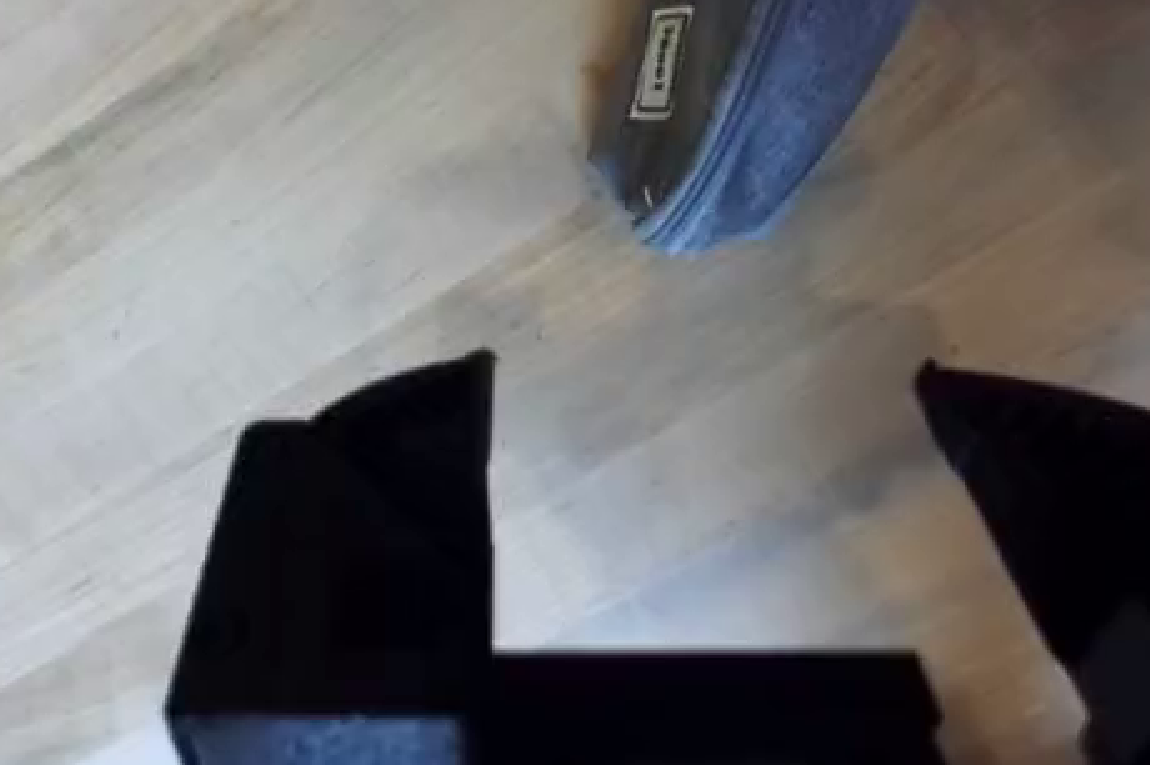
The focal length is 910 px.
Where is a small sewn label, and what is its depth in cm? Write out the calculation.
Pixel: (668, 18)
Edge pixels: (649, 117), (673, 7)
Span in pixels = sqrt((673 - 649)**2 + (117 - 7)**2) = 113 px
True span ~ 3.7 cm
Distance from the camera = focal length * true span / span in pixels = 910 * 3.7 / 113 = 29.8 cm
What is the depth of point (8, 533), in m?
0.398
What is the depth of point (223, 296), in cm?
37.7
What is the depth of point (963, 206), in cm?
34.0
